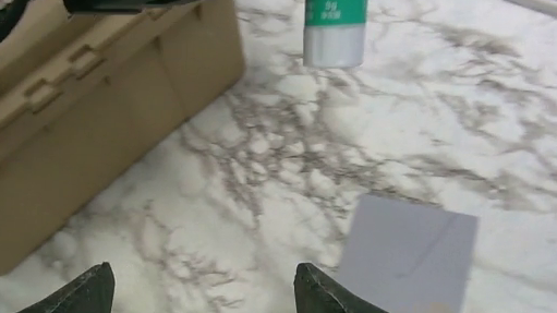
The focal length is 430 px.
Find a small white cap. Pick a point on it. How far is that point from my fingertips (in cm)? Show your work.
Where the fingertips would meet: at (202, 274), depth ≈ 14.9 cm
Small white cap: at (330, 46), depth ≈ 13.0 cm
Ahead = object depth − fingertip depth = 13.0 − 14.9 = -1.9 cm
Right of the fingertips ≈ 4.0 cm
Down from the fingertips ≈ -7.2 cm
Total distance = √(ahead² + right² + down²) = √((-1.9)² + 4.0² + (-7.2)²) = 8.5 cm
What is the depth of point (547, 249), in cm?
37.8
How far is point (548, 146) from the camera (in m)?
0.421
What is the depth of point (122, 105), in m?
0.461
